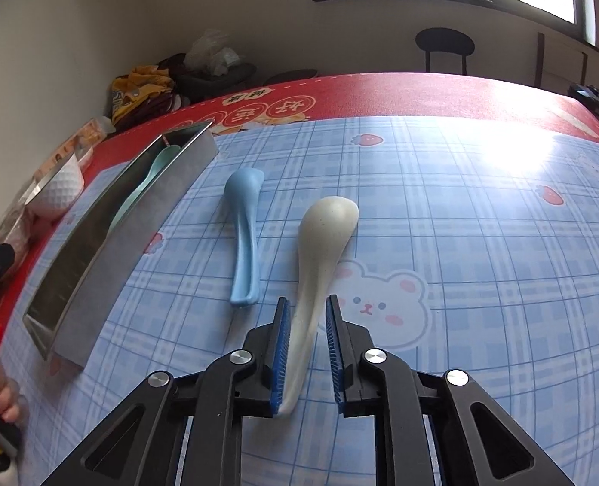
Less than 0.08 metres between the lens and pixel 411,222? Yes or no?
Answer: No.
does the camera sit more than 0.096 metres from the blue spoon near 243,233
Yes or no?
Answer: Yes.
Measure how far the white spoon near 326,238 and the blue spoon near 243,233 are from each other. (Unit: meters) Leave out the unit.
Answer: 0.062
